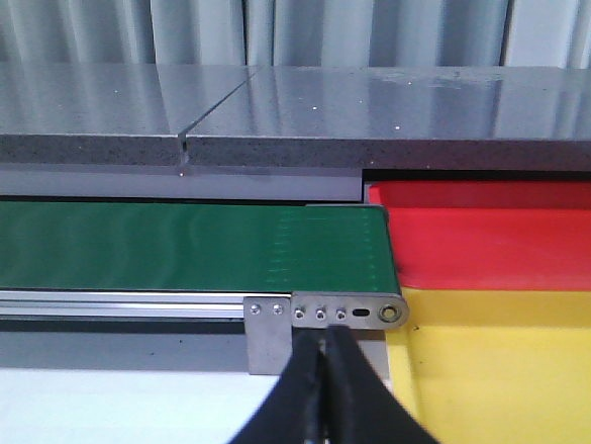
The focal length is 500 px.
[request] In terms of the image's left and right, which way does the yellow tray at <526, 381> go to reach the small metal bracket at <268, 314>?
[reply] Left.
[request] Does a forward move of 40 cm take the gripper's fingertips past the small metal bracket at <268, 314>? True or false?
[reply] True.
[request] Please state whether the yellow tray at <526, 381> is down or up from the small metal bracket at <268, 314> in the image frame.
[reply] Down.
